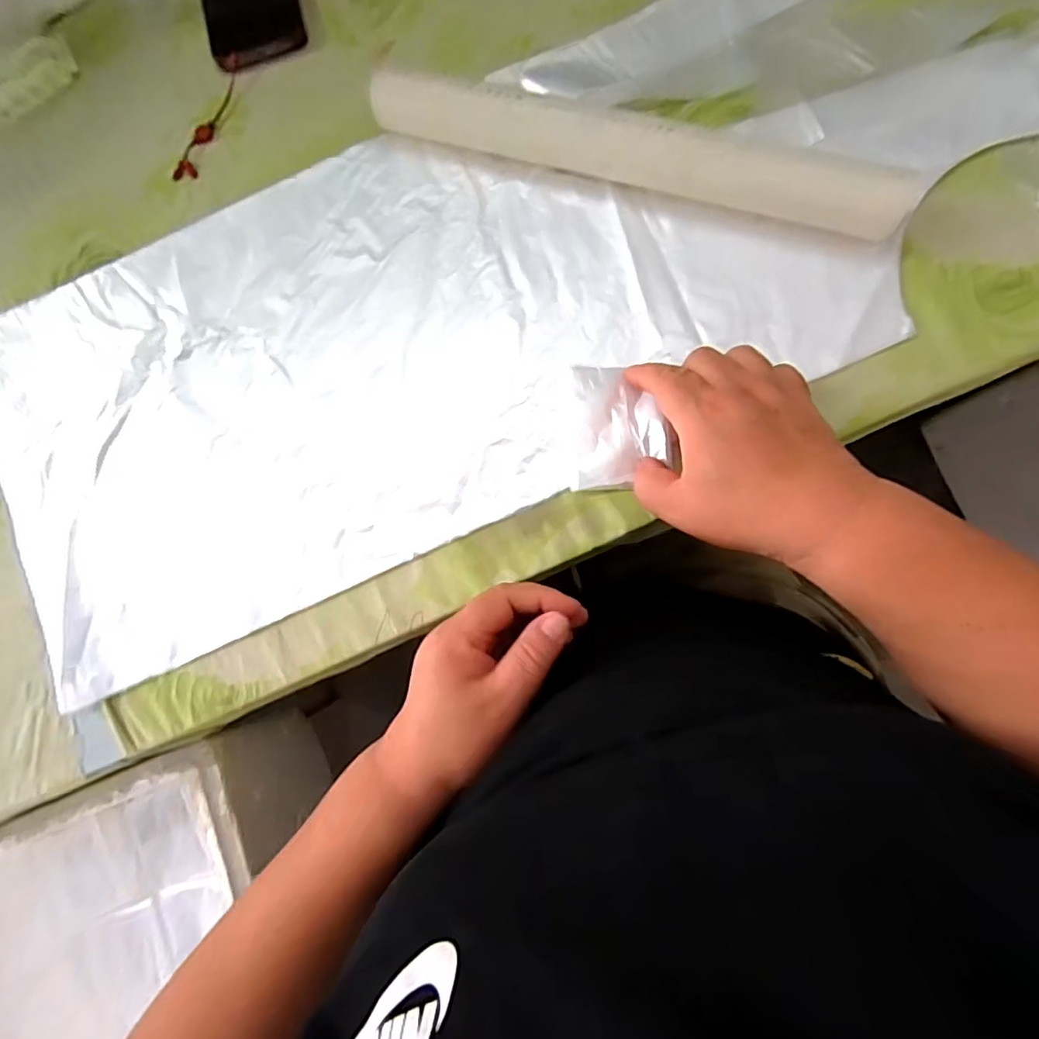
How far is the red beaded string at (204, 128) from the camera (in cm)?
41.4
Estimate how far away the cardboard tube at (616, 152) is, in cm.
35.2
